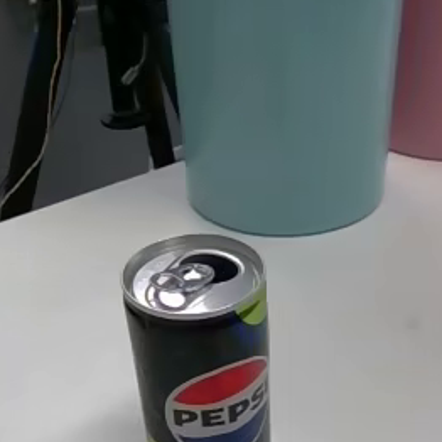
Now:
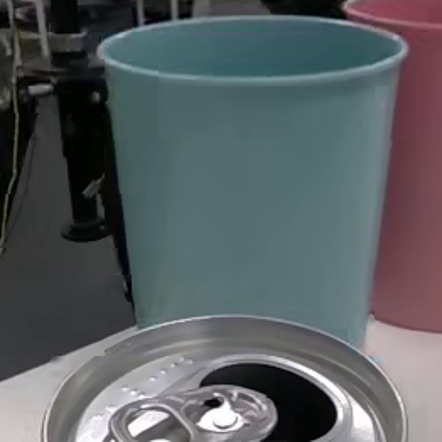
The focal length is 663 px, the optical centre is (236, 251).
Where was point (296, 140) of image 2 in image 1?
out of view
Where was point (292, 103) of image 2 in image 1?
out of view
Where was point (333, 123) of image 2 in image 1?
out of view
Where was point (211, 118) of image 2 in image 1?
out of view
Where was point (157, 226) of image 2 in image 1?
[202, 23]
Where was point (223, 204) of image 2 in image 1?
out of view
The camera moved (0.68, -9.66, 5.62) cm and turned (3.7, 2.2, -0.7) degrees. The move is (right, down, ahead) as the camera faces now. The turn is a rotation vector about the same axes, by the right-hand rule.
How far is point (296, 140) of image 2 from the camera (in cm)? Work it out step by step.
Same point in image 1: out of view, so can't triangulate
Depth ≈ 30.1 cm
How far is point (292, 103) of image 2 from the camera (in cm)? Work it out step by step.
Same point in image 1: out of view, so can't triangulate
Depth ≈ 29.2 cm
